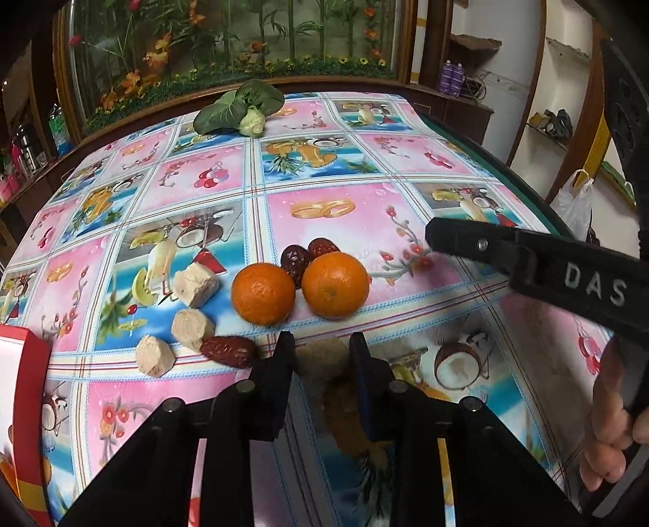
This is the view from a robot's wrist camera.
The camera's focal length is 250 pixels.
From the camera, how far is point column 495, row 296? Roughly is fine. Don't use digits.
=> six inches
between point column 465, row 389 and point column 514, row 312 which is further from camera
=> point column 514, row 312
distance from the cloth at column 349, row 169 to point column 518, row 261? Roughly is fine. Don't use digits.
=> nine inches
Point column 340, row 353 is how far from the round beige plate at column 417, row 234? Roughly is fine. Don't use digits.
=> not found
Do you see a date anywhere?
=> yes
